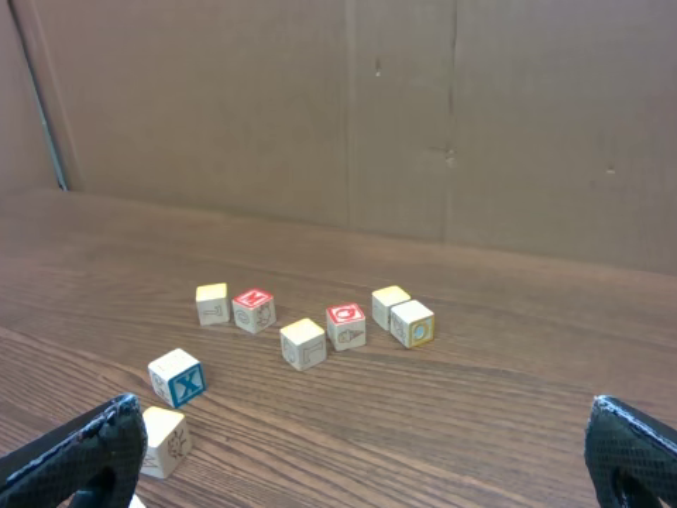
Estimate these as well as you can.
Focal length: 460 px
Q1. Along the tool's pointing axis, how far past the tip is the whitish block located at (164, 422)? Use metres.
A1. About 0.161 m.

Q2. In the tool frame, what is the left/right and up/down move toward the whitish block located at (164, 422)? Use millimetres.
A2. 136 mm to the left, 163 mm down.

